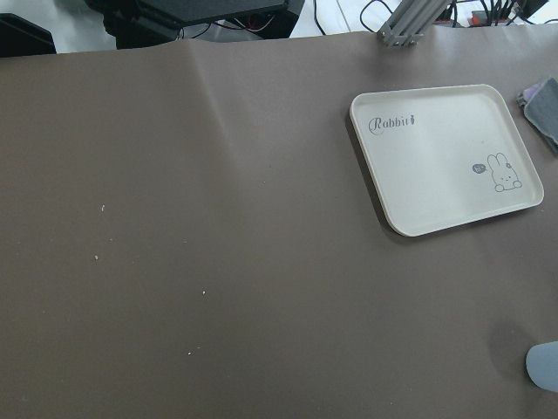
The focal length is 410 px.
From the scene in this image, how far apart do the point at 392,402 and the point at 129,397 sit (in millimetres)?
295

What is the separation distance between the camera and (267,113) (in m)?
0.548

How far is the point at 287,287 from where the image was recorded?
0.481 meters

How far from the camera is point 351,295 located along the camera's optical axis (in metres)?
0.503

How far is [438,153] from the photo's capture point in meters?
0.620

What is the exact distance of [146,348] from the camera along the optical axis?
41.4 cm

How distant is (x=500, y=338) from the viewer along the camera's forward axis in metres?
0.552

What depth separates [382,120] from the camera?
0.605m

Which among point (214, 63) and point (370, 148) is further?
point (370, 148)

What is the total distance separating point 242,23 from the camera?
0.680 metres

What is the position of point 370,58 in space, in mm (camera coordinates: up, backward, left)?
(243, -641, -144)

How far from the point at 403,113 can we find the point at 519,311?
0.333m

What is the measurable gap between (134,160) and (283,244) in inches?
7.95

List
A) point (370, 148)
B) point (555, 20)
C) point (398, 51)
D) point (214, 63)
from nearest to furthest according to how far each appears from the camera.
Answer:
1. point (214, 63)
2. point (370, 148)
3. point (398, 51)
4. point (555, 20)

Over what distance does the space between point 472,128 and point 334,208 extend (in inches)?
11.86

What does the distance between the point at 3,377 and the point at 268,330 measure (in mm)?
258

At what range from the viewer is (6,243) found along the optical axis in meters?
0.404

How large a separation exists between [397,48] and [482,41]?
0.199 meters

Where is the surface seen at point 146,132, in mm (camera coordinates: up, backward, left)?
(95, -487, 159)

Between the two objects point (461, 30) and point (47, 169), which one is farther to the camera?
point (461, 30)

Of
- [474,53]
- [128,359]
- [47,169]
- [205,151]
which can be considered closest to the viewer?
[128,359]

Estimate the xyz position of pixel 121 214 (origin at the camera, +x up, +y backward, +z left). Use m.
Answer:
(-0.003, -0.448, 0.174)
